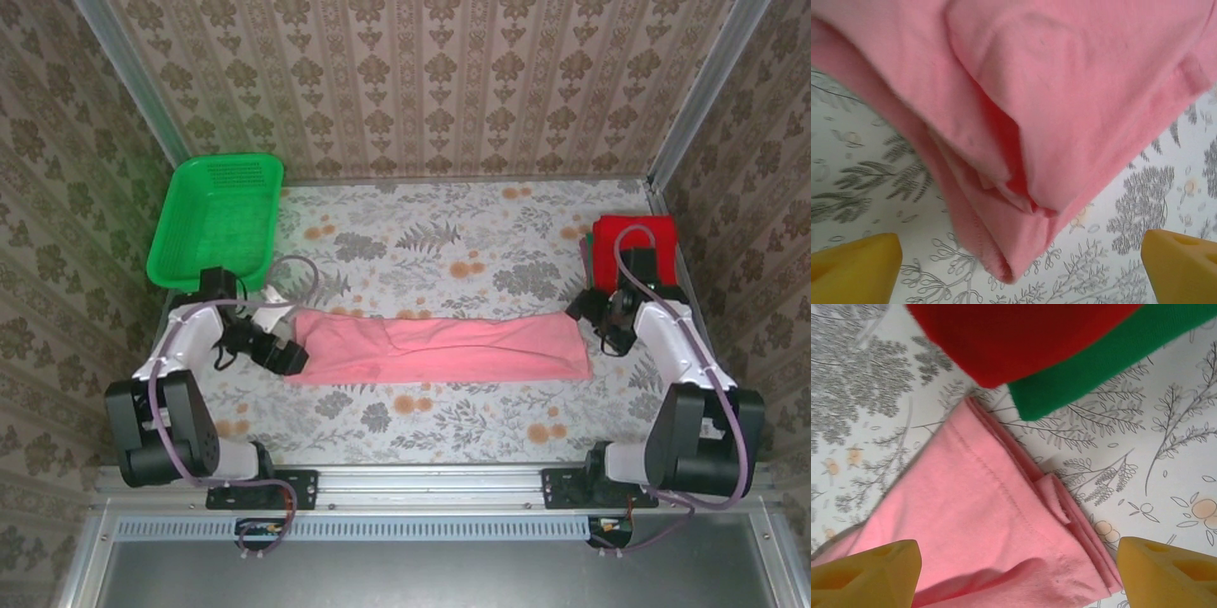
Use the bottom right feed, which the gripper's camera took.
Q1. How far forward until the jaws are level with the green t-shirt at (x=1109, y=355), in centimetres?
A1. 3.1 centimetres

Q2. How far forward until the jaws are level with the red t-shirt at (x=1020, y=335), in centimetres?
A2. 0.9 centimetres

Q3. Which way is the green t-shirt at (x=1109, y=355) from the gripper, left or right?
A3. right

